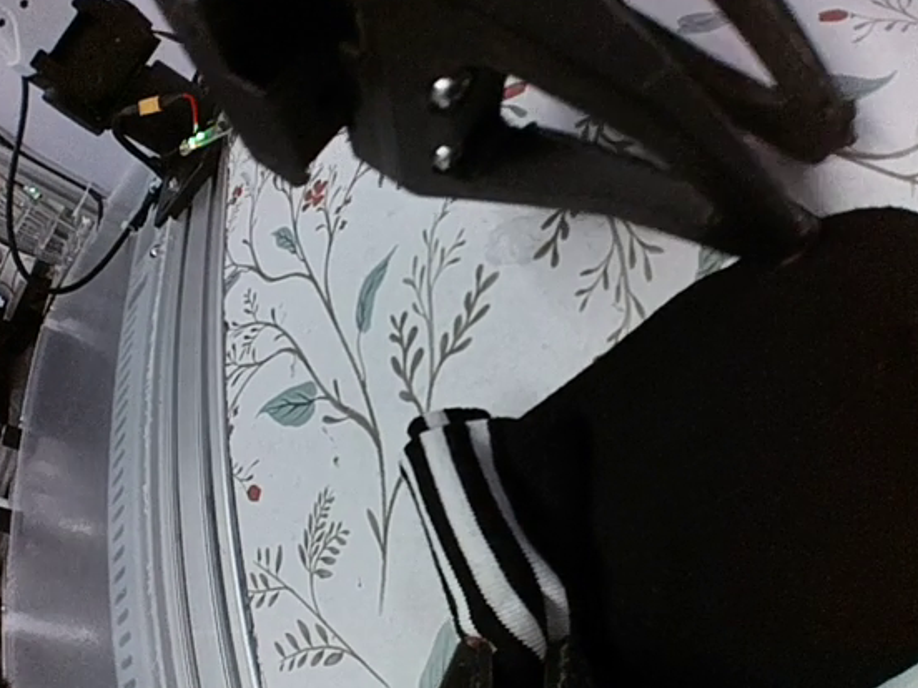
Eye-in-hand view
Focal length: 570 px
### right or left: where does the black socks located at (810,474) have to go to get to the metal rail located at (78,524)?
left

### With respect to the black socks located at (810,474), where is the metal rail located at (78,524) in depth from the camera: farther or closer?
farther

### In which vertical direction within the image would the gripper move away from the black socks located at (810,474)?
down

